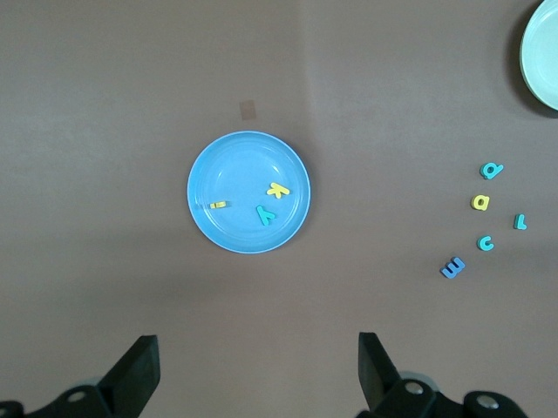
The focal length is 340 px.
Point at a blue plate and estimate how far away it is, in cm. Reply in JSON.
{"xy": [233, 173], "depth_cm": 55.4}
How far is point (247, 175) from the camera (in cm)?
55.5
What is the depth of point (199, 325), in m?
0.595
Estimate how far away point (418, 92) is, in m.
0.546
